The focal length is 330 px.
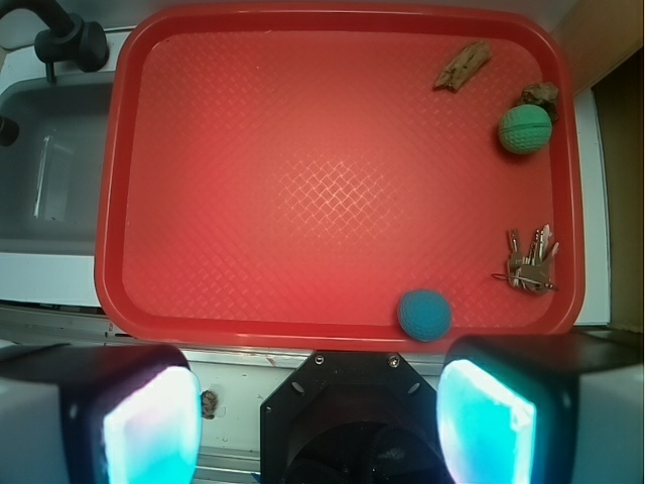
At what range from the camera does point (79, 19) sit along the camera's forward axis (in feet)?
0.96

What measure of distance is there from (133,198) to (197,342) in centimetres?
14.4

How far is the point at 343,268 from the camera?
0.931 ft

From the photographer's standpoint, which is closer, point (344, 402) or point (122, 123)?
point (344, 402)

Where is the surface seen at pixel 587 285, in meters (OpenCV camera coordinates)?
(0.250, 0.035, 0.278)

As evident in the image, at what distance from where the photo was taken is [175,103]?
0.31 m

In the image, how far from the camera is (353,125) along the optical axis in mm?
294

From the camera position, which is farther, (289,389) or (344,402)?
(289,389)

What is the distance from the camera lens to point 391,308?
0.28 m

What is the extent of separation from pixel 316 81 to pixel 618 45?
0.24m

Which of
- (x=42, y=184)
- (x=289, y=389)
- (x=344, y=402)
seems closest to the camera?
(x=344, y=402)

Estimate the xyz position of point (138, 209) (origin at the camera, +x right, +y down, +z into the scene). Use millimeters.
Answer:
(-154, -35, 300)

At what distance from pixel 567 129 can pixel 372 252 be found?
0.20 m

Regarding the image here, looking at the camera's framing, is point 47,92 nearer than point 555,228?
No

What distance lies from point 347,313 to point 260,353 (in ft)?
0.27

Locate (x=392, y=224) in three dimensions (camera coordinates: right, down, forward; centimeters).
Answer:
(7.3, -2.0, 28.4)

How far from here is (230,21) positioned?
305 millimetres

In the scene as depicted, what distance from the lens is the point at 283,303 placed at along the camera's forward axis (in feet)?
0.94

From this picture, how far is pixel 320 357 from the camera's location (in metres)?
0.27

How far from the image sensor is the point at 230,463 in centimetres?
28.5

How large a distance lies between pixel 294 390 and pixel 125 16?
40.3 centimetres

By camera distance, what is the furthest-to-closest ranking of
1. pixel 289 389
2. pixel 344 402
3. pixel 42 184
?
pixel 42 184 → pixel 289 389 → pixel 344 402

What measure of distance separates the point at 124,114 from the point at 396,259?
0.28 meters
